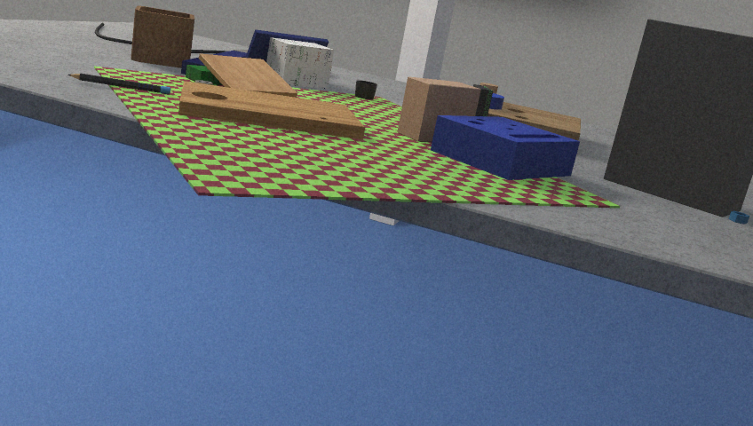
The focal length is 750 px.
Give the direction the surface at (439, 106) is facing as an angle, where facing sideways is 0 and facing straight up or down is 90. Roughly 0°
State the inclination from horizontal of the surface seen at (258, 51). Roughly 65°
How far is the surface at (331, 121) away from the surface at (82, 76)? Roughly 28.9cm
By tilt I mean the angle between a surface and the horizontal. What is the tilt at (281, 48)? Roughly 90°
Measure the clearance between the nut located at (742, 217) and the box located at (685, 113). Roughly 0.6cm
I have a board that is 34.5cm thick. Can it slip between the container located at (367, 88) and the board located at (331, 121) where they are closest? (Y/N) N
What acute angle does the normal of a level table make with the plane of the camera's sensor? Roughly 17°
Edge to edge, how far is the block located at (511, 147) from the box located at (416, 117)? Roughly 2.4cm
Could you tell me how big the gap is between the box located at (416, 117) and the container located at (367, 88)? Roughly 20.5cm
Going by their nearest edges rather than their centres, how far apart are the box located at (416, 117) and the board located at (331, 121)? Roughly 5.5cm
